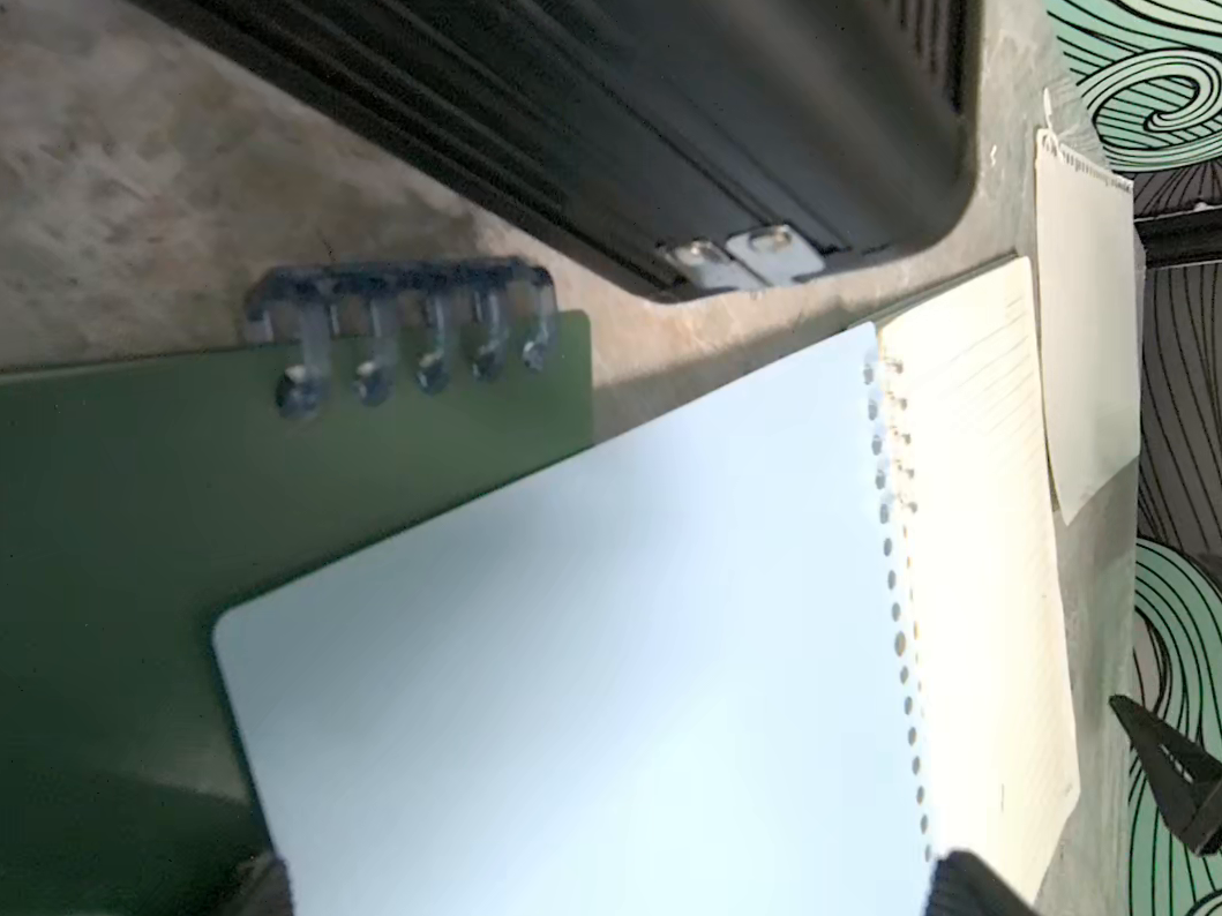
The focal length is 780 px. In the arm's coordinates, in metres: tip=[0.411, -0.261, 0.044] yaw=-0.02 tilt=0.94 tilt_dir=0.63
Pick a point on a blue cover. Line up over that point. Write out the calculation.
Blue cover: at (587, 693)
Going straight down, the gripper lands at: (463, 809)
Offset right in the image ≈ 0.027 m
Offset up in the image ≈ 0.012 m
Image right, in the arm's axes = (cos(yaw), sin(yaw)) = (cos(-0.02), sin(-0.02)) = (1.000, -0.020)
Image up, in the arm's axes = (-sin(yaw), cos(yaw)) = (0.020, 1.000)
Move = offset right × image right + offset up × image up = 0.027 × (1.000, -0.020) + 0.012 × (0.020, 1.000) = (0.027, 0.011) m
New position = tip + move = (0.411, -0.261) + (0.027, 0.011) = (0.438, -0.250) m
Length of the move = √(0.027² + 0.011²) = 0.029 m
Lined up before moving (within 0.02 m)? 0.029 ≥ 0.02, so no
